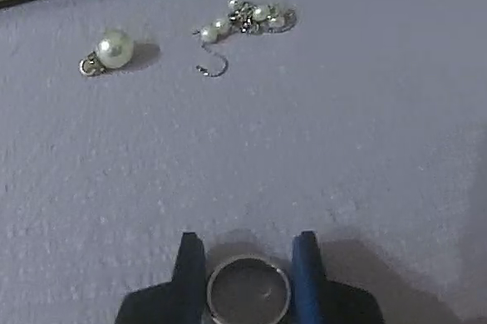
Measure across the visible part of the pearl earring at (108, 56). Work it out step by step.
Real span ≈ 1.9 cm
Edges: (92, 76), (127, 34)
Span in pixels = √((127 − 92)² + (76 − 34)²) = 55 px
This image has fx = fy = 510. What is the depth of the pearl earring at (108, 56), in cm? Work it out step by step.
Distance from the camera = focal length × real span ÷ span in pixels = 510 × 1.9 ÷ 55 = 17.6 cm
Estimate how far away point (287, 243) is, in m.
0.132
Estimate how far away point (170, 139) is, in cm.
15.3
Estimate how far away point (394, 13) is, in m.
0.192
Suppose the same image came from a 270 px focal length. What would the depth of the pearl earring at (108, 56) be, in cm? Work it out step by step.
Distance from the camera = focal length × real span ÷ span in pixels = 270 × 1.9 ÷ 55 = 9.3 cm
